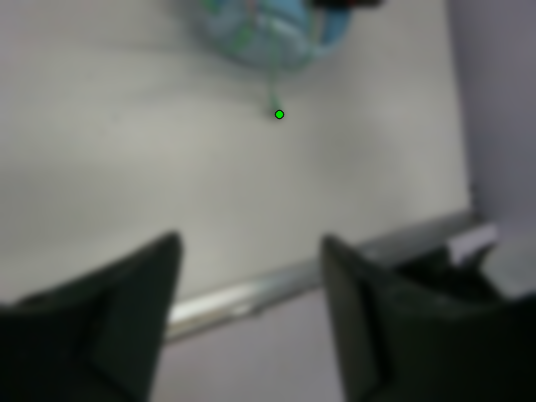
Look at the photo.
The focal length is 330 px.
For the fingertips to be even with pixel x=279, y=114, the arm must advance 281 mm.
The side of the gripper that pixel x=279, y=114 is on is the right.
